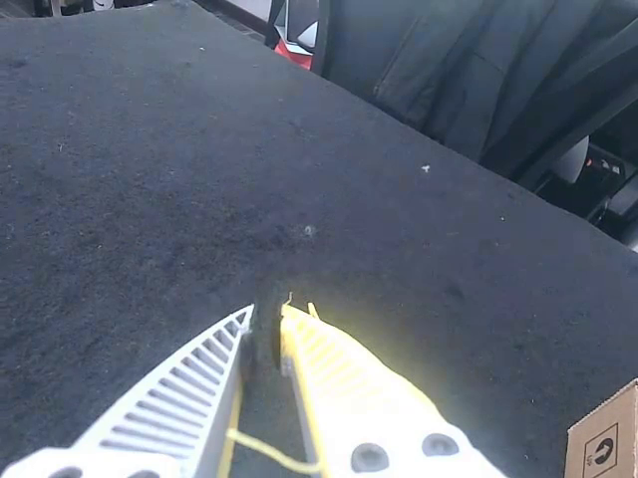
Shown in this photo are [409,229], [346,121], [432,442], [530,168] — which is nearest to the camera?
[432,442]

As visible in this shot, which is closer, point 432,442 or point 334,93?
point 432,442

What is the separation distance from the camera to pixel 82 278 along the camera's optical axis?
0.214 meters

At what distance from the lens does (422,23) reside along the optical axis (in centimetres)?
46.1

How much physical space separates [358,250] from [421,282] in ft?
0.138

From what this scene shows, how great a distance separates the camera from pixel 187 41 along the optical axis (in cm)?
39.6

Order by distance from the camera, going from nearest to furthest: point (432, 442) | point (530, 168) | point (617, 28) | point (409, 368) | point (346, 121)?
point (432, 442)
point (409, 368)
point (346, 121)
point (617, 28)
point (530, 168)

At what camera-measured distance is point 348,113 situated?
38.5cm

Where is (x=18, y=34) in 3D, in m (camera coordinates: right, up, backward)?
(-0.216, 0.149, -0.338)

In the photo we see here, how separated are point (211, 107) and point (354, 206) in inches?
5.18

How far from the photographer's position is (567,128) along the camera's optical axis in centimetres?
56.6

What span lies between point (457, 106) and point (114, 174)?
355 mm

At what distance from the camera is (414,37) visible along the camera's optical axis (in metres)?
0.464

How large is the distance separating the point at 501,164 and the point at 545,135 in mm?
59

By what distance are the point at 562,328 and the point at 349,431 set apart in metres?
0.251

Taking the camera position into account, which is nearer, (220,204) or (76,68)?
(220,204)

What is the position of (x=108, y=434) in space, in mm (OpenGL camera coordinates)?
(-34, -35, -78)

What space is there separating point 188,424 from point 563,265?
318mm

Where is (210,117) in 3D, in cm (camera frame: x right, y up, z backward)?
(-7.0, 8.4, -32.8)

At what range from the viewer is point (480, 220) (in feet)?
1.097

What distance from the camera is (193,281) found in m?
0.230

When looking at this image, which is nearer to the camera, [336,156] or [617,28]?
[336,156]

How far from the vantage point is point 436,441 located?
0.257 ft
